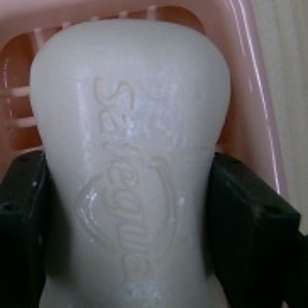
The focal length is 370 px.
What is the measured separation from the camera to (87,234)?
2.81 inches

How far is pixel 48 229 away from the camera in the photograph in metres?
0.079

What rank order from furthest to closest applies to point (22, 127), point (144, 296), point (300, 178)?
point (300, 178) → point (22, 127) → point (144, 296)

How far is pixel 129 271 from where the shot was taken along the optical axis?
0.070 meters

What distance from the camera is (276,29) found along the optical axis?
140 mm

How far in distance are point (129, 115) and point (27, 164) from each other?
3.3cm

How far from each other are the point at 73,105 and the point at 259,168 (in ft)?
0.199

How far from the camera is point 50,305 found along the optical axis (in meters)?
0.076

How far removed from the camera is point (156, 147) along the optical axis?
7.4cm

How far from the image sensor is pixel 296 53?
0.464ft

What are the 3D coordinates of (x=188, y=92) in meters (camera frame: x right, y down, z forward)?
(0.007, -0.012, 0.076)

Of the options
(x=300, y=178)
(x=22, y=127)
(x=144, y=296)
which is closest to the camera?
(x=144, y=296)

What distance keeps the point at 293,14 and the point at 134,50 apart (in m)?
0.090

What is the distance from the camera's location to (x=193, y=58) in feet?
0.253

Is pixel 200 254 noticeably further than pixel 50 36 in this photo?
No

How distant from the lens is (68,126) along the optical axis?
0.237ft

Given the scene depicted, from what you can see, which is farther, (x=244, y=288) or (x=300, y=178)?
(x=300, y=178)

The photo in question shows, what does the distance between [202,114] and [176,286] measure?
3.4 centimetres

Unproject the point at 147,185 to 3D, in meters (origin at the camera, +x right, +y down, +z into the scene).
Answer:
(-0.001, 0.006, 0.073)

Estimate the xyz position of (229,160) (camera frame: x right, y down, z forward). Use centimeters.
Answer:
(2.0, 0.2, 10.7)

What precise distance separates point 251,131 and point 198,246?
0.043 meters

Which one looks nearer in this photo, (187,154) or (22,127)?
(187,154)

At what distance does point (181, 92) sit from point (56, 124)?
0.085 feet
